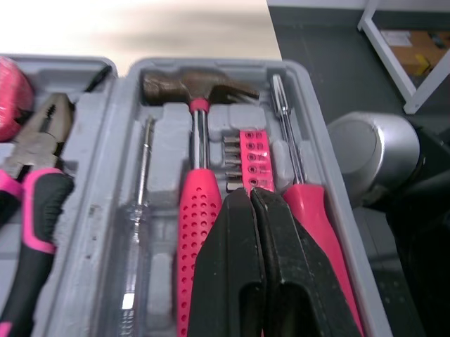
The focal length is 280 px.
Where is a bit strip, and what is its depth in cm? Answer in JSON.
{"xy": [253, 158], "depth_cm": 14.7}
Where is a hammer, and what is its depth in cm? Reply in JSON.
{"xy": [197, 88], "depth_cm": 16.9}
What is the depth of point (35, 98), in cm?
17.6
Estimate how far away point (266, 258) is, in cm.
6.1
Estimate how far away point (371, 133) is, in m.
0.26
